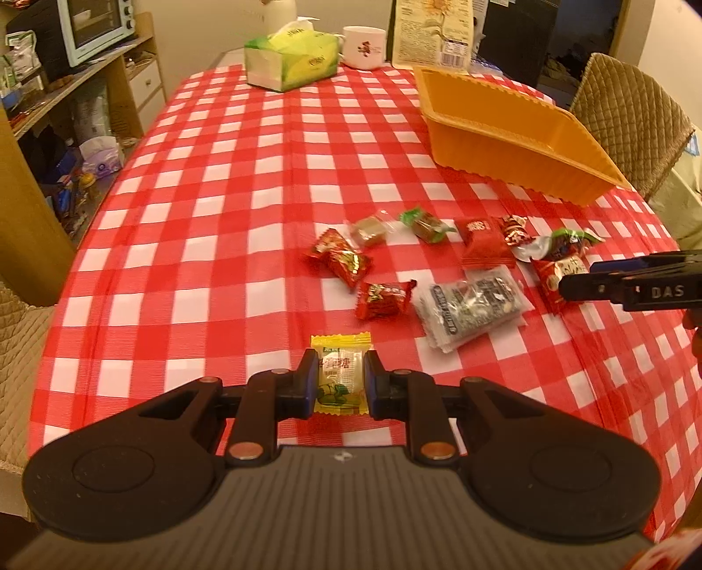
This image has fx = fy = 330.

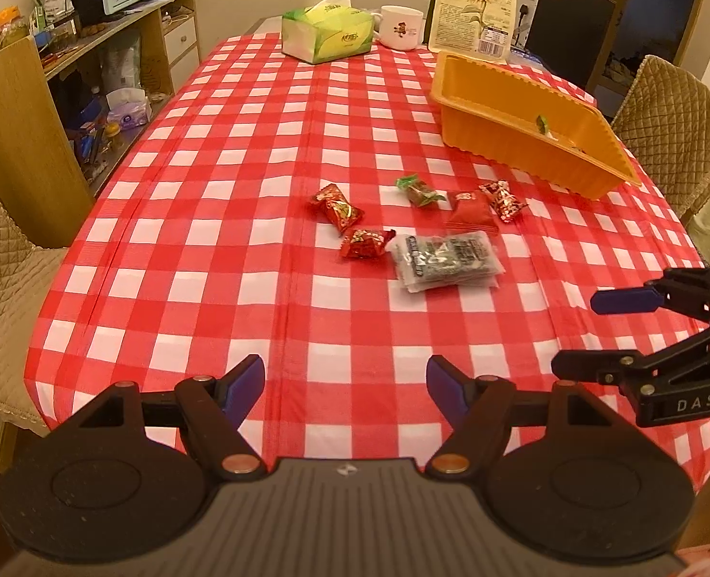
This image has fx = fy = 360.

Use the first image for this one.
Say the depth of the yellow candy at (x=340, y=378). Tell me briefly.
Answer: Roughly 5.4 in from the viewpoint.
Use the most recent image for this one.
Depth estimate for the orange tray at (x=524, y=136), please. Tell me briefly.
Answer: The camera is 12.9 in from the orange tray at (x=524, y=136).
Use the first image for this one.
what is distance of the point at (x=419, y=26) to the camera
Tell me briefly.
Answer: Around 20.6 in.
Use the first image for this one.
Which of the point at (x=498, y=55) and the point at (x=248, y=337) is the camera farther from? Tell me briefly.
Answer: The point at (x=498, y=55), by depth.
